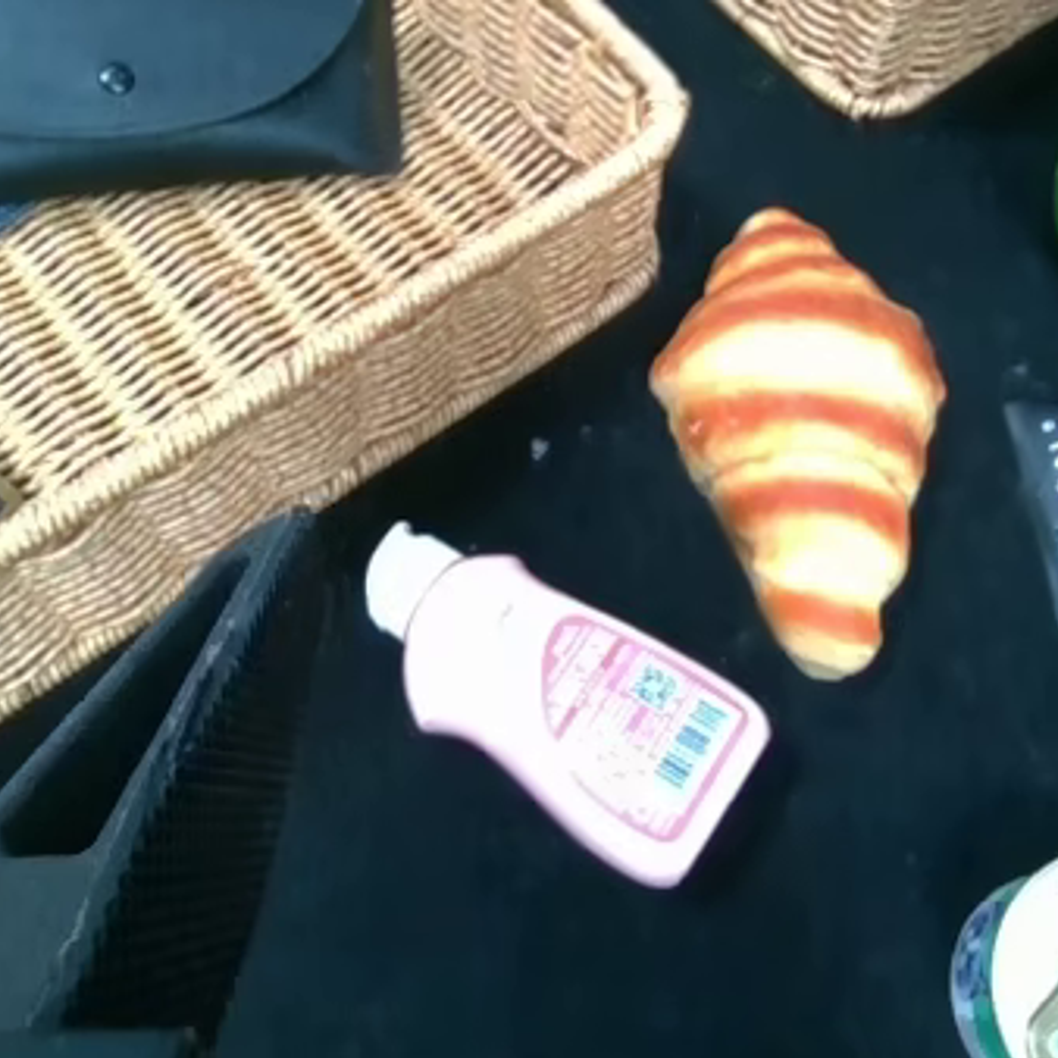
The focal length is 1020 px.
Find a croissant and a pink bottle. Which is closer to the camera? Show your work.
Croissant: at (799, 389), depth ≈ 27.6 cm
Pink bottle: at (611, 724), depth ≈ 25.0 cm
Compare the depths: 25.0 < 27.6
Answer: pink bottle
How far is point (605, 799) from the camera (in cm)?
24.5
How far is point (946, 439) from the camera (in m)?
0.323
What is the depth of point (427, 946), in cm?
25.5
